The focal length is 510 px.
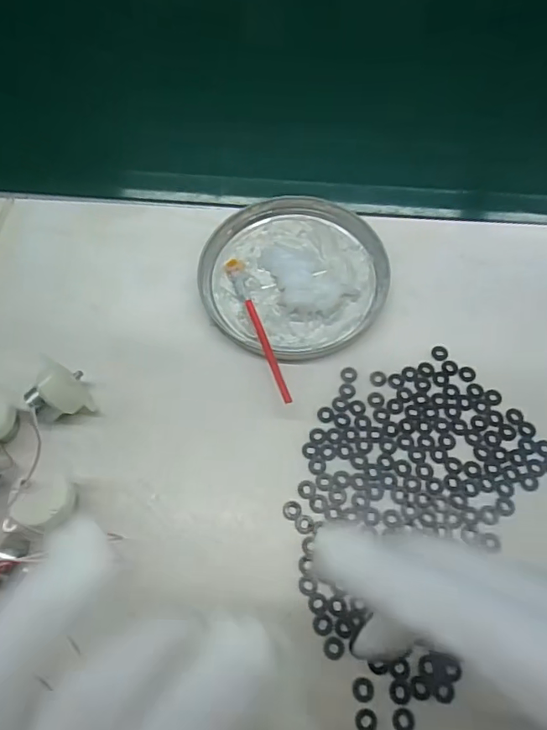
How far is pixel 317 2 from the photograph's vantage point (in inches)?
34.70

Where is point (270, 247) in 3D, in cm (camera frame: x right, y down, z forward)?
(-0.2, -8.7, 37.8)

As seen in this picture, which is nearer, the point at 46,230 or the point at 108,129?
the point at 46,230

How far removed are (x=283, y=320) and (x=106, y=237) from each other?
0.15m

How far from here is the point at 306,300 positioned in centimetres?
34.9

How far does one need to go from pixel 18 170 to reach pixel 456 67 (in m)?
0.77

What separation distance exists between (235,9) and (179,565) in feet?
3.11

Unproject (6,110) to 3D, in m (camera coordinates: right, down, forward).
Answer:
(-0.424, -0.404, 0.809)

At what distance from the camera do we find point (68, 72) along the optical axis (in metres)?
0.84

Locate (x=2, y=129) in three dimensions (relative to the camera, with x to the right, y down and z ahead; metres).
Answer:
(-0.435, -0.377, 0.816)

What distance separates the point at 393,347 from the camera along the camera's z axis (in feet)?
1.11

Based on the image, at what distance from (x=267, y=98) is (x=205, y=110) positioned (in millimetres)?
120

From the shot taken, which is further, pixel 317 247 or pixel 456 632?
pixel 317 247

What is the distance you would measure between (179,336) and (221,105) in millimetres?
778

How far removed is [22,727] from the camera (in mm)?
126

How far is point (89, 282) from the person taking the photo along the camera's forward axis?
1.212 feet

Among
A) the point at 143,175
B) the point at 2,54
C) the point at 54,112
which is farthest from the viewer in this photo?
the point at 143,175

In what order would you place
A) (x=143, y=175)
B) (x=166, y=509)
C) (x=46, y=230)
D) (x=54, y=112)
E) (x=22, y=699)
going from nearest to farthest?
(x=22, y=699) < (x=166, y=509) < (x=46, y=230) < (x=54, y=112) < (x=143, y=175)

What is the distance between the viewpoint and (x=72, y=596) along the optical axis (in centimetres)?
13.7

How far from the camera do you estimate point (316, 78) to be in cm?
95.7

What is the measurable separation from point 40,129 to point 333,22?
53.9 cm

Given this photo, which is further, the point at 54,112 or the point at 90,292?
the point at 54,112

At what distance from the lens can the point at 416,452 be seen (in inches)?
12.09
